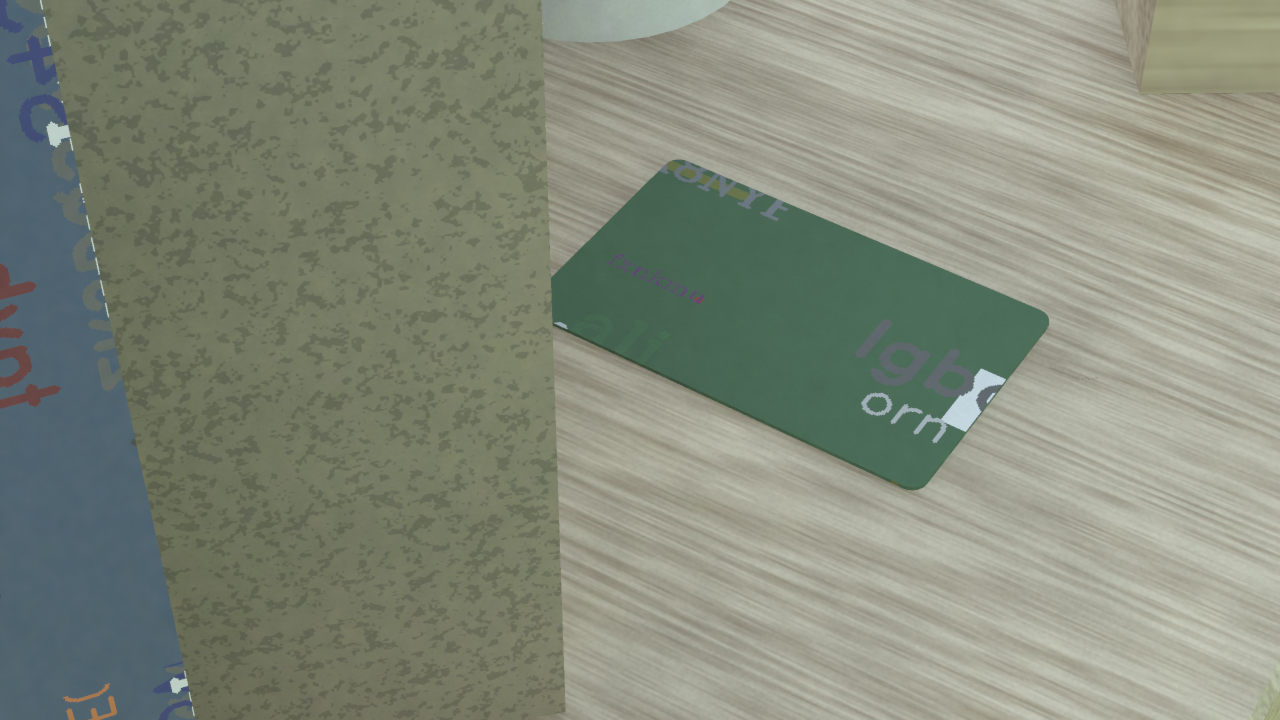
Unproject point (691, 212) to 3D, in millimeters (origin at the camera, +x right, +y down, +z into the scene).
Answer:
(10, -29, 475)

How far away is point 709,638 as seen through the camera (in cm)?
40.0

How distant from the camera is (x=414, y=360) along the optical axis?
0.326 metres

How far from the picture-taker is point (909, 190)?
48.1cm

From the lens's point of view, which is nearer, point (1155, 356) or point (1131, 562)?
point (1131, 562)

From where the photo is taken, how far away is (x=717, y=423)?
43.5cm

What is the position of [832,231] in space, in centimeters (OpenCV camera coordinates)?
(3.8, -2.5, 47.1)

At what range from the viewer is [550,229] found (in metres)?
0.472

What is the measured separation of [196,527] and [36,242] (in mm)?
152

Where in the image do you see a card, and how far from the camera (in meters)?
[795, 321], 0.453 meters

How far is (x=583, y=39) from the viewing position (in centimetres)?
51.5

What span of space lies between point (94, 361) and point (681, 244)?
0.272m

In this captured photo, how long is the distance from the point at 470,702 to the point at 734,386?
3.50 inches

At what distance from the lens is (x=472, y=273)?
0.317 metres

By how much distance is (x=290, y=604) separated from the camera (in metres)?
0.356

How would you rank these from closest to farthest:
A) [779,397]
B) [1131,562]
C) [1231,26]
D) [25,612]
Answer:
[25,612] < [1131,562] < [779,397] < [1231,26]

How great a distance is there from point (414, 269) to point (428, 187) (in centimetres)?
1.4

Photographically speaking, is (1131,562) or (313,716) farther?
(1131,562)
